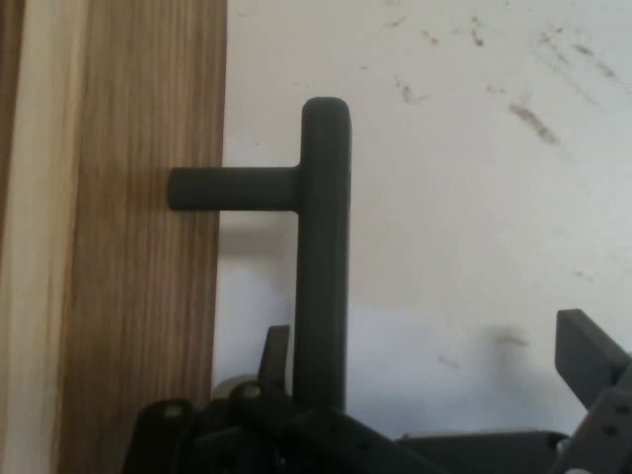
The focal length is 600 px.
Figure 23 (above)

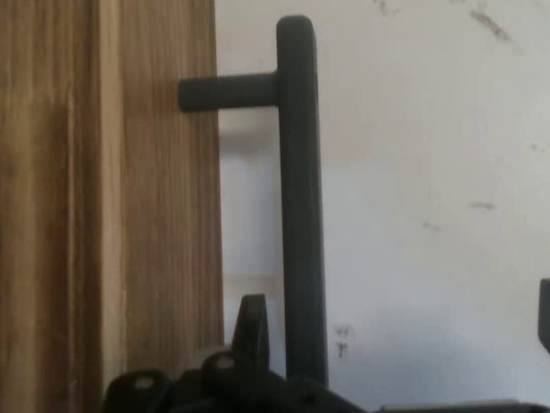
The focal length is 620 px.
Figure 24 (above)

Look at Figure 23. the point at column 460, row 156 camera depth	24.1 cm
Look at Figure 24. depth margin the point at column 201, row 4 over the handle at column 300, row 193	5.8 cm
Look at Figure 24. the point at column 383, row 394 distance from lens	29.0 cm
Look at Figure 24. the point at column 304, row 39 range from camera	24.1 cm
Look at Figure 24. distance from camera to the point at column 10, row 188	18.4 cm
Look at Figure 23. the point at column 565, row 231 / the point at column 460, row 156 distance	4.9 cm
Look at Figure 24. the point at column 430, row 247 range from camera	29.1 cm
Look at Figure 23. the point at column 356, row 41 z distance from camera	25.3 cm
